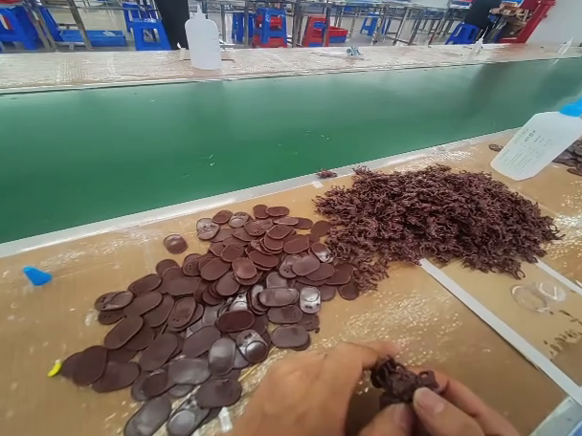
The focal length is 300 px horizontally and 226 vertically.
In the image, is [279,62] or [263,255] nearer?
[263,255]

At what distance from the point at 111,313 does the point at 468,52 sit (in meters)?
2.06

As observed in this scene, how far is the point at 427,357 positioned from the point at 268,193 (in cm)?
31.0

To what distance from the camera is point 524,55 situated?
1483mm

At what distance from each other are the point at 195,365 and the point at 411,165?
492mm

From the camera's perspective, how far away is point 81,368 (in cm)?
28.8

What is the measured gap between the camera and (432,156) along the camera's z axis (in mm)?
579

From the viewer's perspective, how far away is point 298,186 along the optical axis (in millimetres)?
477

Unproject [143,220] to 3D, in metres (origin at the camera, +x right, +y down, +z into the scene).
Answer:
(-0.197, 0.002, 0.412)

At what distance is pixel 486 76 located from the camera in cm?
147.7

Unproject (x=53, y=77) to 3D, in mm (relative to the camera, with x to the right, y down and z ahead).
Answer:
(-620, -482, 710)

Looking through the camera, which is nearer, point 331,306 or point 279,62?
point 331,306

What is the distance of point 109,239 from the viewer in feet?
1.25

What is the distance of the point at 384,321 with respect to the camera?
1.093 ft

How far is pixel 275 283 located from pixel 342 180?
24.8 cm

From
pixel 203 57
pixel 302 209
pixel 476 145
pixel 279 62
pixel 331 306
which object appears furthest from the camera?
pixel 279 62

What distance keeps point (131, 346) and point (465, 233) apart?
1.328 feet

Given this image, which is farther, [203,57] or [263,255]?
[203,57]

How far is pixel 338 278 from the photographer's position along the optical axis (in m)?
0.36

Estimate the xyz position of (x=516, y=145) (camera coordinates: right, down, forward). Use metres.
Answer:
(0.400, -0.169, 0.493)

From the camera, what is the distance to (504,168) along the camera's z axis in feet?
1.76

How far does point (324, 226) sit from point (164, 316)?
222 millimetres

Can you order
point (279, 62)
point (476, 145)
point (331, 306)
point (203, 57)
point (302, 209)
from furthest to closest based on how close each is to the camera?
point (279, 62), point (203, 57), point (476, 145), point (302, 209), point (331, 306)
